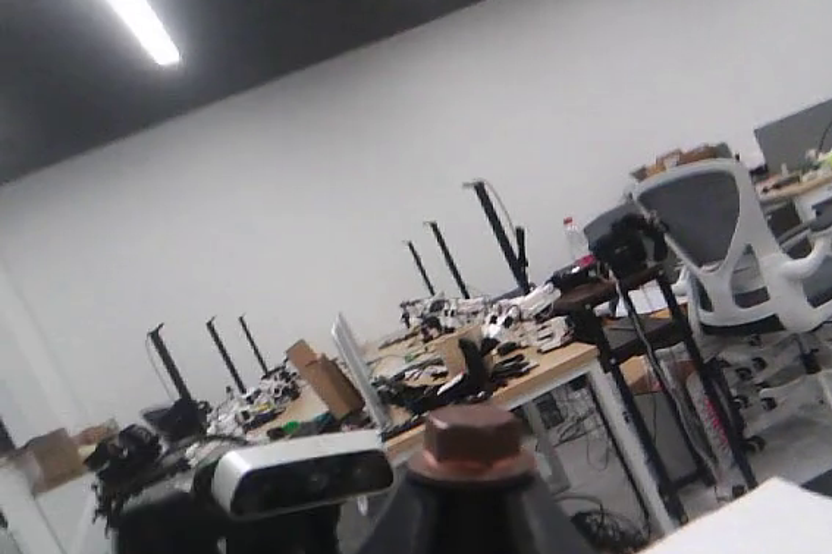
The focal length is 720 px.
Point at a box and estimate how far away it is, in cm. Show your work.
Location: (320, 372)
Edge pixels: (296, 342), (353, 413)
Span in pixels = √((353 − 296)² + (413 − 342)²) = 91 px
Real span ≈ 28.6 cm
Distance from the camera = focal length × real span / span in pixels = 720 × 28.6 / 91 = 226.3 cm
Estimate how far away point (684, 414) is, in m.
2.41
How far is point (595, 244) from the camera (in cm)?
212.9
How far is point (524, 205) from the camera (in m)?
4.72
